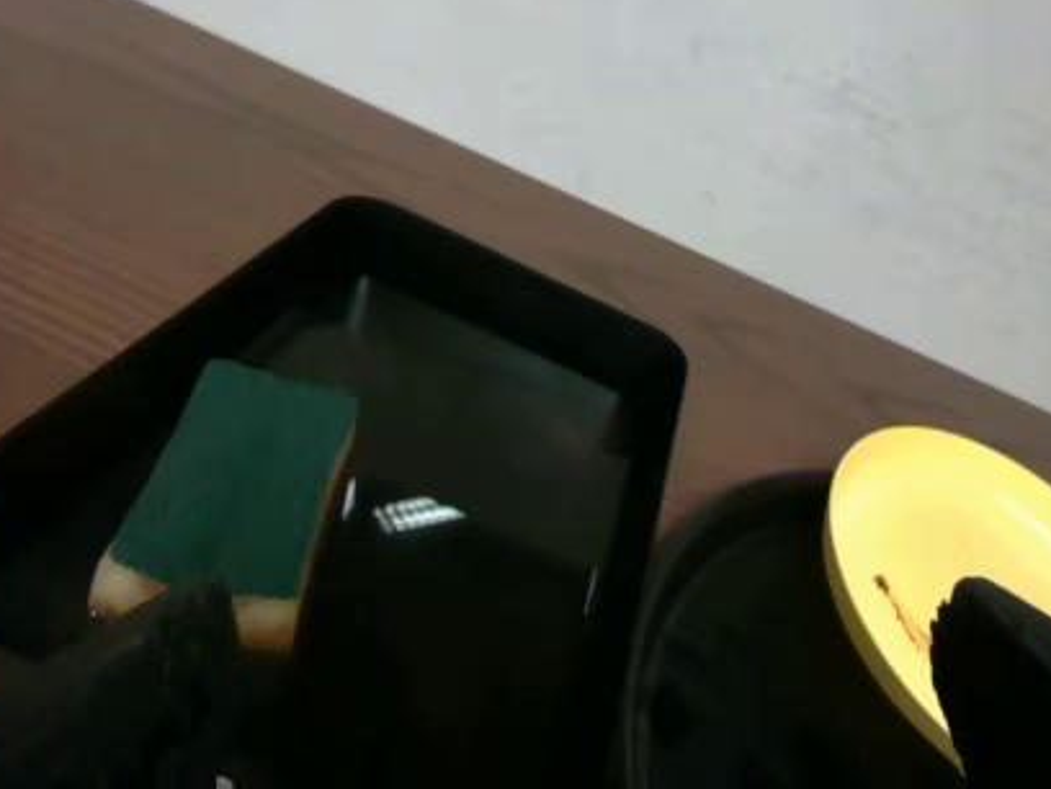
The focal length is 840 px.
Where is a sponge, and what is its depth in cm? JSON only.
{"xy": [225, 516], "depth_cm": 24.4}
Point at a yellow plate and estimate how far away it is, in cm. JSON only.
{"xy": [946, 516], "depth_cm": 41.3}
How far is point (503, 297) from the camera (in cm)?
41.1
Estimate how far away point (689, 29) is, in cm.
55.1
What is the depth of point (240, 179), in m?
0.461
